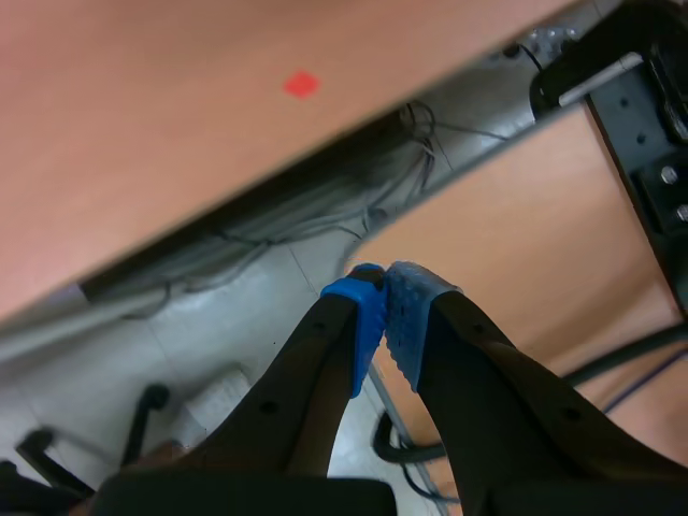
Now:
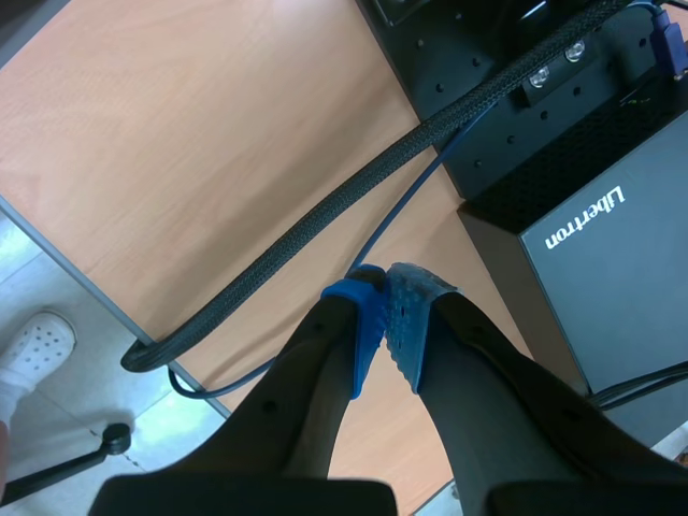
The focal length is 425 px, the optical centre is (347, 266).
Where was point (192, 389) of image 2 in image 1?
[429, 491]
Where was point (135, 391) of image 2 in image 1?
hidden
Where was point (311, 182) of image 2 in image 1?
[571, 342]
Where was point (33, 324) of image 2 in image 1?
[226, 376]
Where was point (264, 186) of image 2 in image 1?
[532, 339]
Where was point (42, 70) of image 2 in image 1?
[402, 237]
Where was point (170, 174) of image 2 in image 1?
hidden
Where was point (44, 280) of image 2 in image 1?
[244, 341]
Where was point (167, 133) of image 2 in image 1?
[469, 288]
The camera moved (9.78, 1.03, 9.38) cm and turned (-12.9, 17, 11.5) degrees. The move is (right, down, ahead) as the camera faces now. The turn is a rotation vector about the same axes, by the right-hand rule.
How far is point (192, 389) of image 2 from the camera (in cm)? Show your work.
Match in image 1: (429, 491)
Lens distortion: small
Without the rotation = (429, 491) rotated by (12.9, -17, -11.5) degrees = (330, 370)
Parallax in x = 330 - 192 = 138 px
Pixels from centre = 330 - 347 = -17 px
Depth = (focal length * move right - pixels from centre * move ahead) / parallax = (425 * 9.78 - (-17) * 9.38) / 138 = (4156.5 - (-159.46)) / 138 = 4315.96 / 138 = 31.3 cm
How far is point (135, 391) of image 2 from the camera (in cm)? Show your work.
Match in image 1: hidden, so can't triangulate
Depth by eye ~ 104.0 cm
